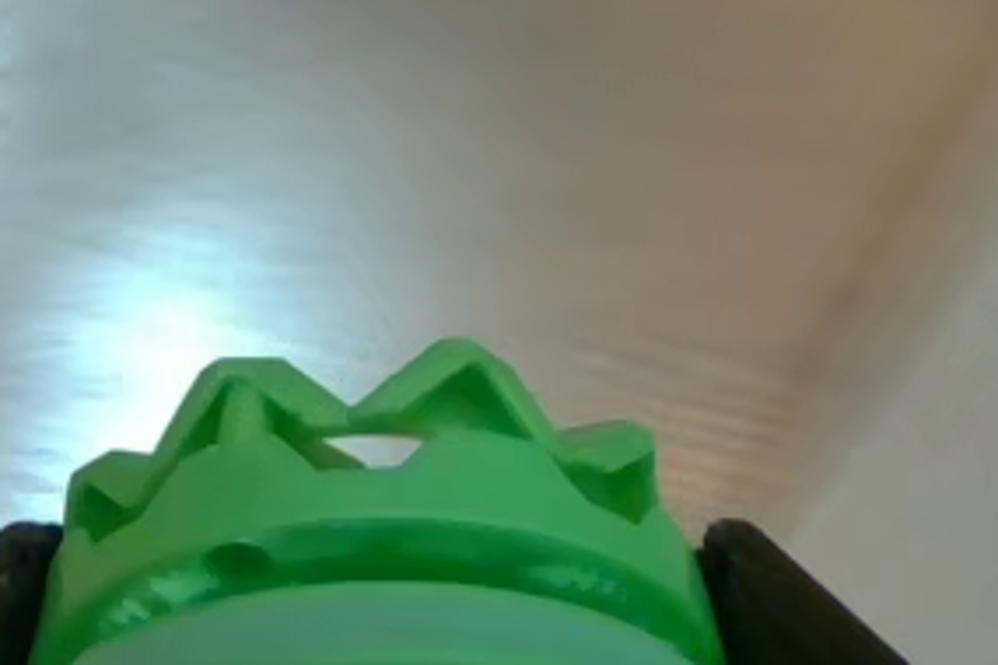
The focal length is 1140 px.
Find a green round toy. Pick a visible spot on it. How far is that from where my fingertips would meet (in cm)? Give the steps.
Where the fingertips would meet: at (343, 586), depth ~ 9.5 cm
Green round toy: at (383, 638), depth ~ 6.5 cm
Forward = object depth - fingertip depth = 6.5 - 9.5 = -3.0 cm
Right of the fingertips ~ 0.3 cm
Down from the fingertips ~ -0.8 cm
Straight-line distance = sqrt(forward**2 + right**2 + down**2) = sqrt((-3.0)**2 + 0.3**2 + (-0.8)**2) = 3.1 cm
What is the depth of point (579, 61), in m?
0.19
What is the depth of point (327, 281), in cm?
20.3
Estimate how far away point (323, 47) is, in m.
0.18
